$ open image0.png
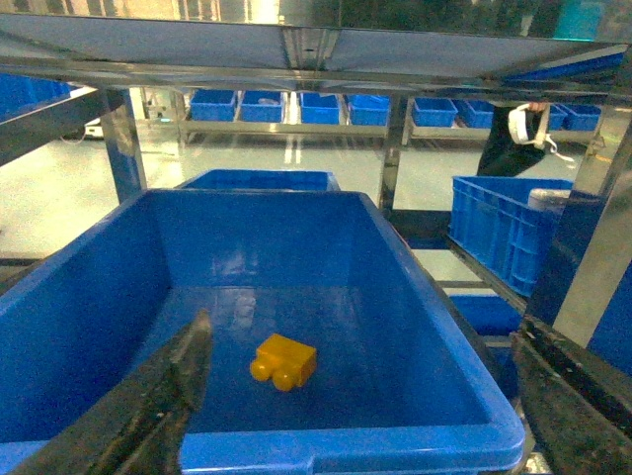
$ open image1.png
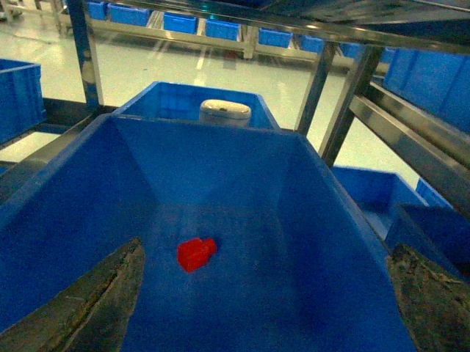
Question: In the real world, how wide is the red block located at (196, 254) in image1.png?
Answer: approx. 2.6 in

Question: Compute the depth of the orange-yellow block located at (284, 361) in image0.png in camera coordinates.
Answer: approx. 18.3 in

